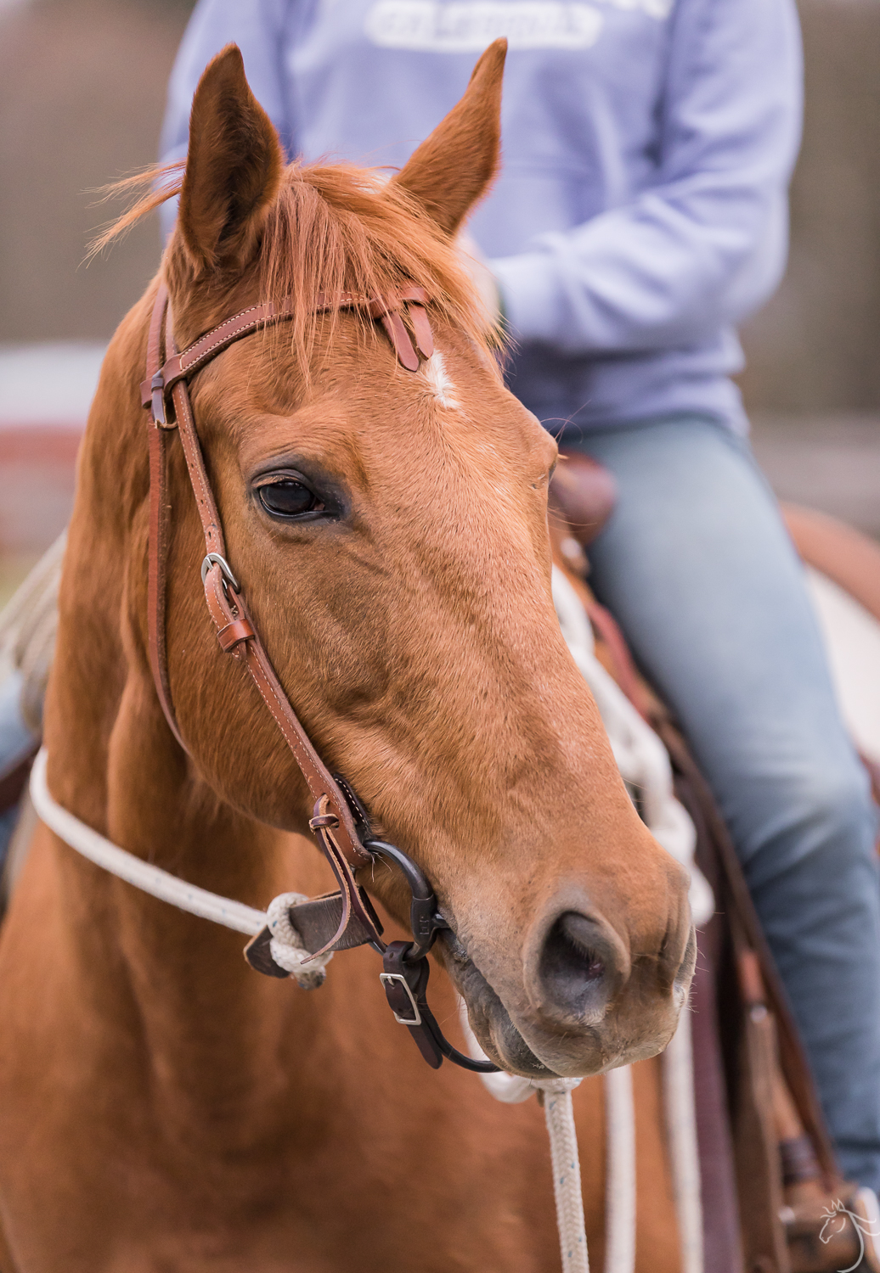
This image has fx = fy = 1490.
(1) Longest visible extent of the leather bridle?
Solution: 57.5 centimeters
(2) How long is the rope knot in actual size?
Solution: 7.2 centimeters
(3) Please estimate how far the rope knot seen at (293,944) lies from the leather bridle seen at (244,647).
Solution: 22.0 centimeters
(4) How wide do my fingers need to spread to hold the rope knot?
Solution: 4.3 centimeters
